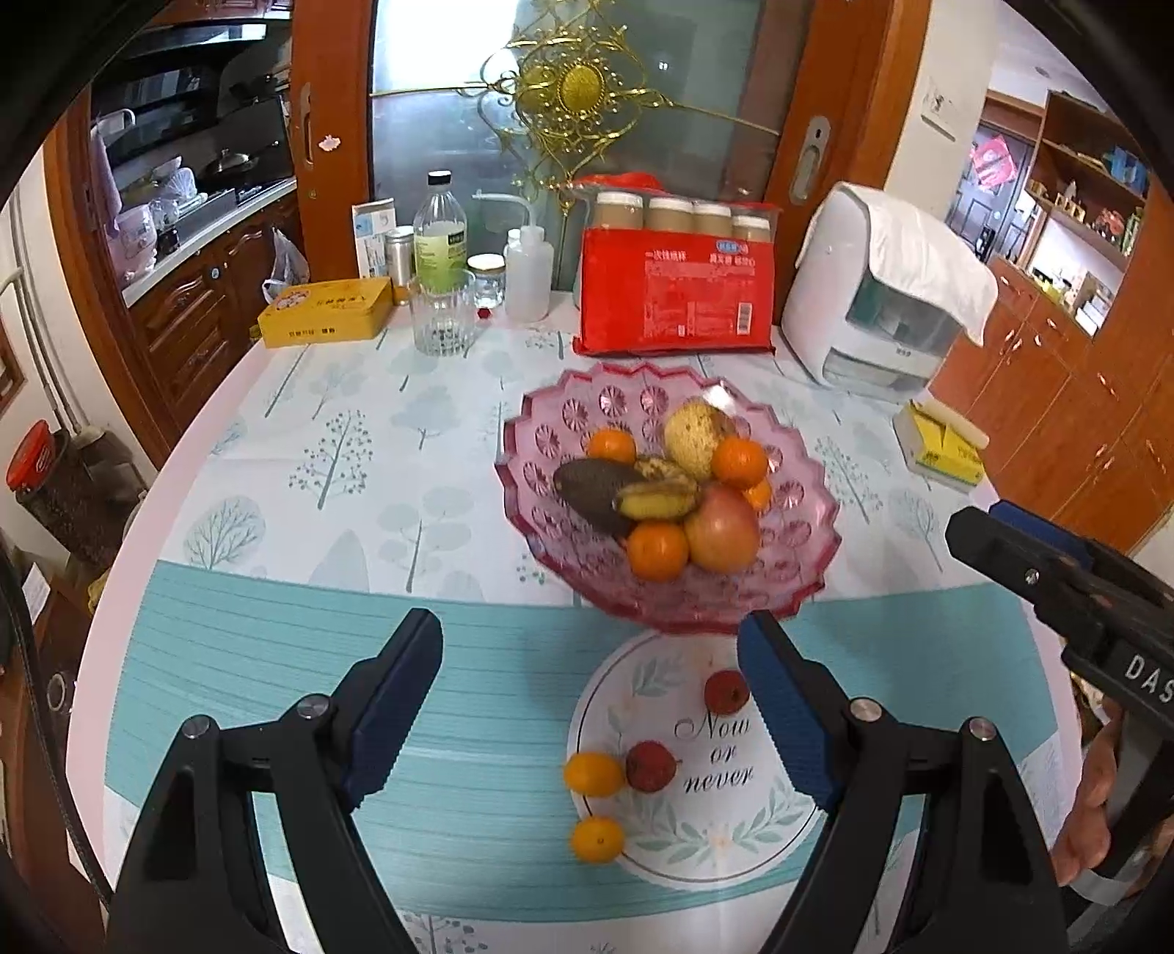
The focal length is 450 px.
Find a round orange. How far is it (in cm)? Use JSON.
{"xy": [658, 548], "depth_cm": 31.8}
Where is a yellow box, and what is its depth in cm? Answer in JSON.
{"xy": [348, 310], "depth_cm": 48.8}
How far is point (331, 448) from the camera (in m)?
0.399
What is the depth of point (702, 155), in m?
0.518
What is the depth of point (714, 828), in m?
0.233
